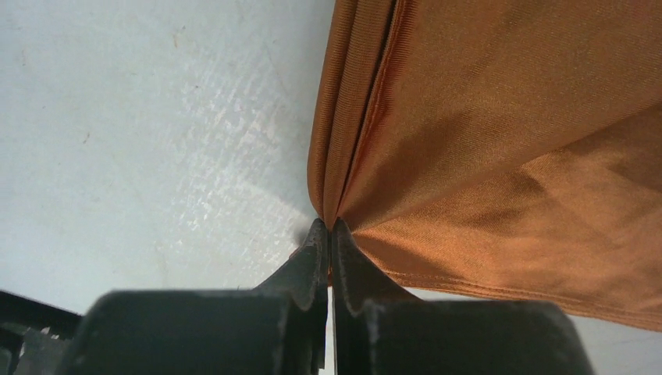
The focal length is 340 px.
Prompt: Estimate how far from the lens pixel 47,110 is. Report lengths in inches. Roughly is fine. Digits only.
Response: 5

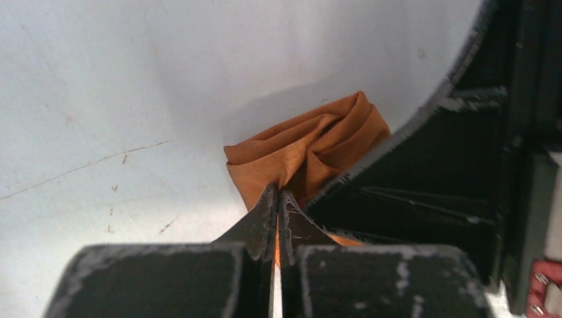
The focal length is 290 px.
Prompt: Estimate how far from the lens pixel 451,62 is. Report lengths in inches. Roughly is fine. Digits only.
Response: 6

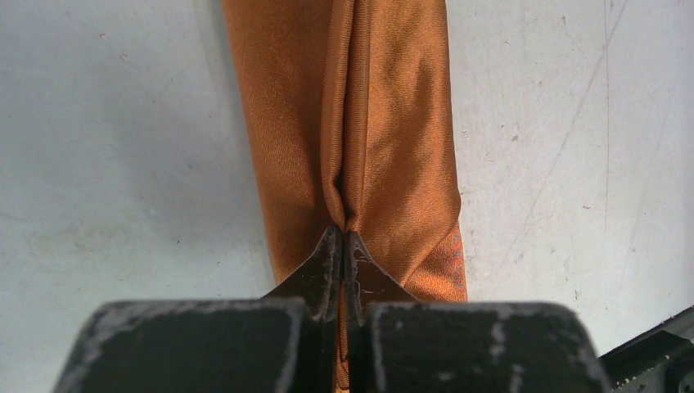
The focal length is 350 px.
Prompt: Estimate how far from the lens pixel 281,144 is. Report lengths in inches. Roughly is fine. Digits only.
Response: 5

